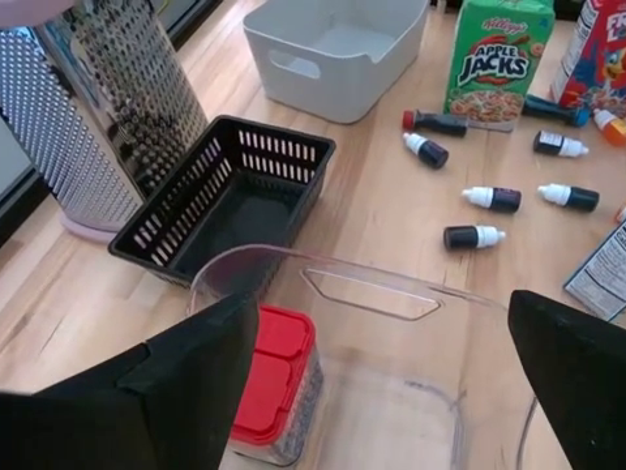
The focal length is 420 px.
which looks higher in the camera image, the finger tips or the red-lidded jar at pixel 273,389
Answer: The finger tips
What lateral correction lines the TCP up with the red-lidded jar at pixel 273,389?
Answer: 2 inches left
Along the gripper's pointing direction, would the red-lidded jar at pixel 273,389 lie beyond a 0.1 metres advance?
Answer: No
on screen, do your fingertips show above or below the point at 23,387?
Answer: Above
